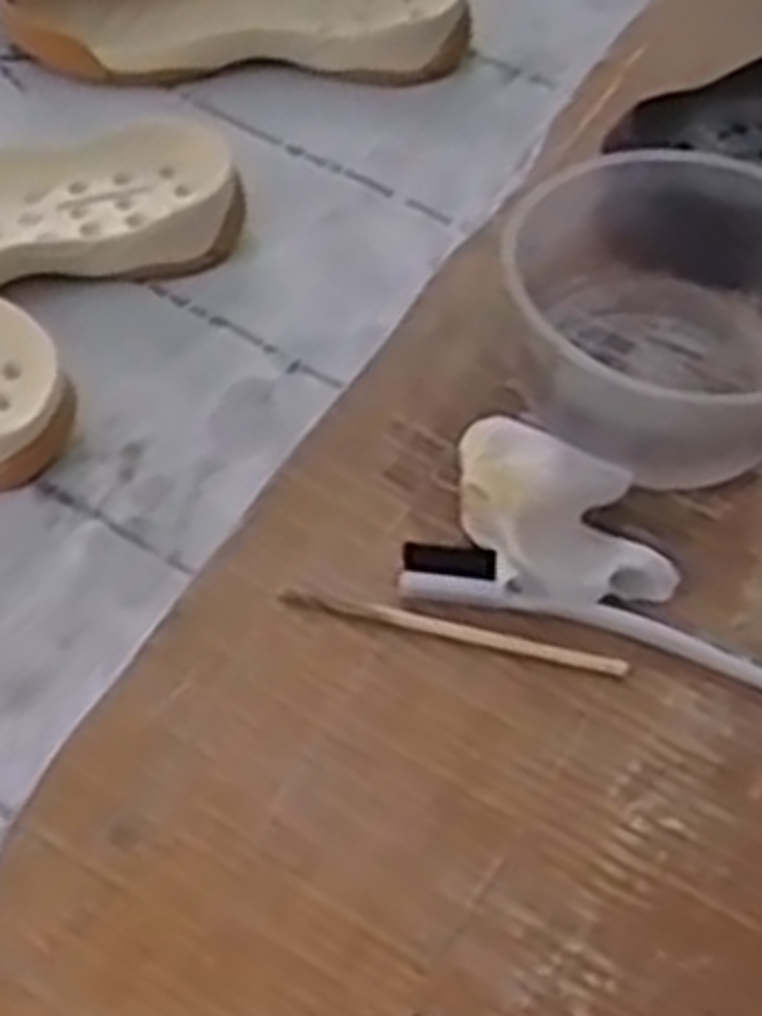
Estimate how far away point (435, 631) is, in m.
0.574
